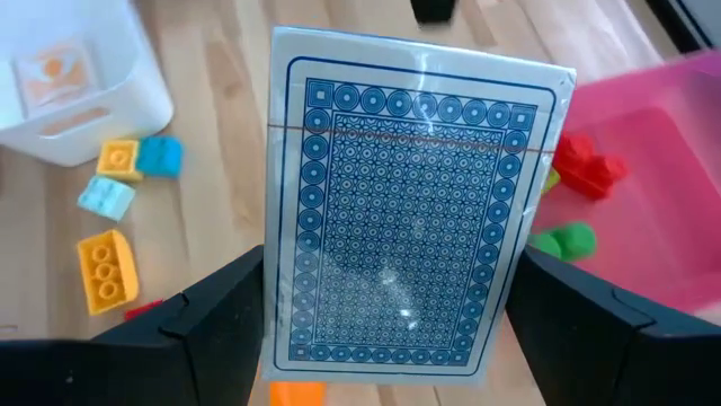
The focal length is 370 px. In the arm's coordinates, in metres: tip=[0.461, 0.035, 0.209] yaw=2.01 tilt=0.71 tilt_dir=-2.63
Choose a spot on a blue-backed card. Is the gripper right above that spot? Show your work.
Blue-backed card: pixel (411, 214)
Going straight down, the gripper lands at: (394, 265)
Offset right in the picture ~ 0.003 m
Offset up in the picture ~ 0.007 m
Picture right, in the arm's axes = (cos(yaw), sin(yaw)) = (cos(2.01), sin(2.01)) = (-0.425, 0.905)
Picture up, in the arm's axes = (-sin(yaw), cos(yaw)) = (-0.905, -0.425)
Move = offset right * picture right + offset up * picture up = 0.003 * (-0.425, 0.905) + 0.007 * (-0.905, -0.425) = (-0.008, 0.000) m
Goal = tip + move = (0.461, 0.035) + (-0.008, 0.000) = (0.453, 0.035) m
Length of the move = sqrt((-0.008)**2 + 0.000**2) = 0.008 m
Lined up (within 0.02 m)? 0.008 < 0.02, so yes
